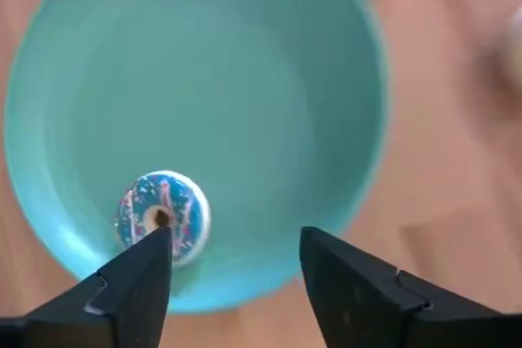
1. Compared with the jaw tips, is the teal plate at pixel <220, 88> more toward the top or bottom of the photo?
top
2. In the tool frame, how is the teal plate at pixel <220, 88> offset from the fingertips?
0.6 cm left, 4.1 cm up, 9.8 cm forward
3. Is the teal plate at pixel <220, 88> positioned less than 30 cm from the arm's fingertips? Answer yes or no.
yes
